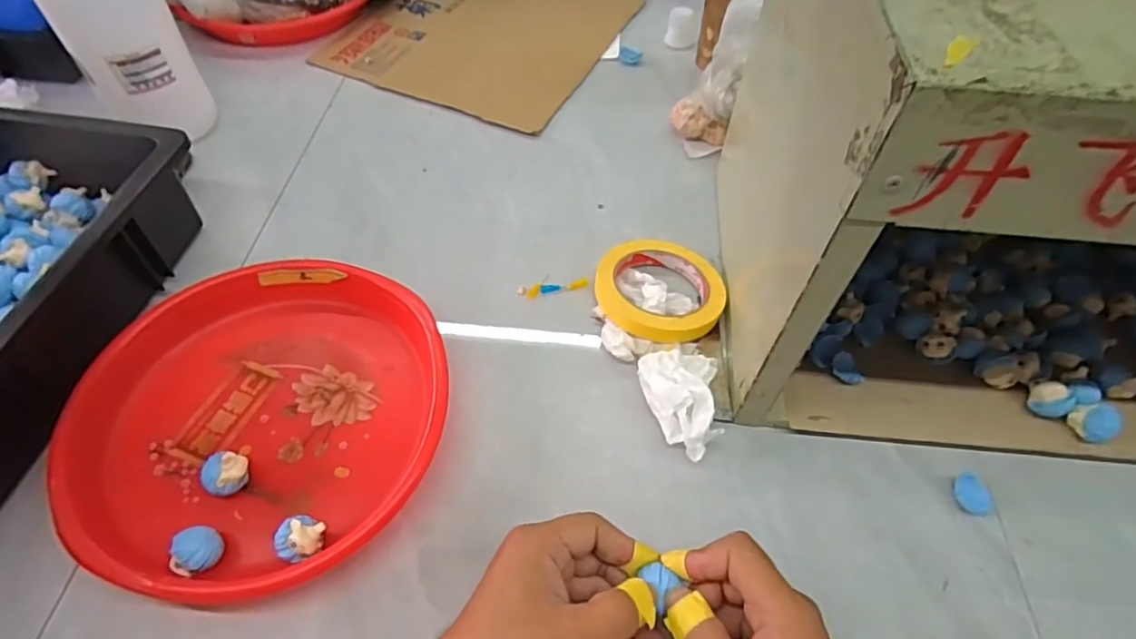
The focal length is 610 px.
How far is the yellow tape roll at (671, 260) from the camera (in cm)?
51.4
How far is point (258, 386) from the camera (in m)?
0.41
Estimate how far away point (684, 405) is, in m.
0.43
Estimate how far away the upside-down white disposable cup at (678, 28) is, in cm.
75.9
